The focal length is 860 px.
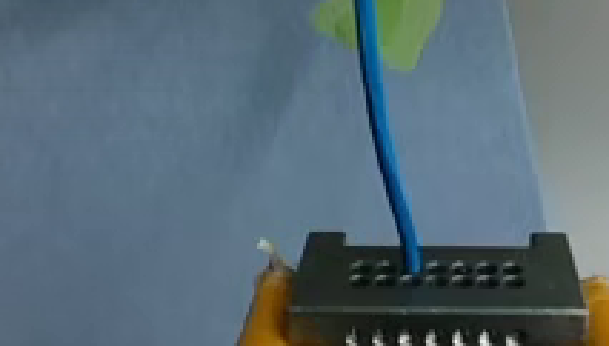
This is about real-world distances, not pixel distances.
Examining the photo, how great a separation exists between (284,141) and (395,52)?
8.77 inches

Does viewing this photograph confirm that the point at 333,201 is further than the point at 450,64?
Yes

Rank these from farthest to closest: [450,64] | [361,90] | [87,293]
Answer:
[87,293], [361,90], [450,64]

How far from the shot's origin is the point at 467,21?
53.6cm

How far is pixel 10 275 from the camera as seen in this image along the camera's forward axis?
2.398 feet

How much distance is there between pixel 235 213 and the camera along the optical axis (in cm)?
67.7

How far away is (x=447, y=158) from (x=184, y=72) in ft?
0.643

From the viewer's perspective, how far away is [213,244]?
69.4 cm

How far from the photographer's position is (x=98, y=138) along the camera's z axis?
2.167 ft

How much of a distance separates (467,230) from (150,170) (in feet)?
0.801

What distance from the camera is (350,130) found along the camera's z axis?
62.7 cm

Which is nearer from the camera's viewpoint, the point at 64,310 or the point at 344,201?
the point at 344,201

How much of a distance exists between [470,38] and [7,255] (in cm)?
40.9

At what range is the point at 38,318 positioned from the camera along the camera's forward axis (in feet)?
2.455

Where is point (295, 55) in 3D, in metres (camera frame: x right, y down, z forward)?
(-0.006, -0.081, 0.602)

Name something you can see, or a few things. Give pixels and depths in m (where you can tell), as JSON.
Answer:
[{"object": "connector", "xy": [433, 304]}, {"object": "blue cable", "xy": [373, 95]}, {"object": "blue sheet", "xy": [30, 207], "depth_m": 0.697}]

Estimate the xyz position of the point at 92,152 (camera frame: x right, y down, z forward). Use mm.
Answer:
(-154, -15, 667)

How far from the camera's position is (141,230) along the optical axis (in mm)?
696
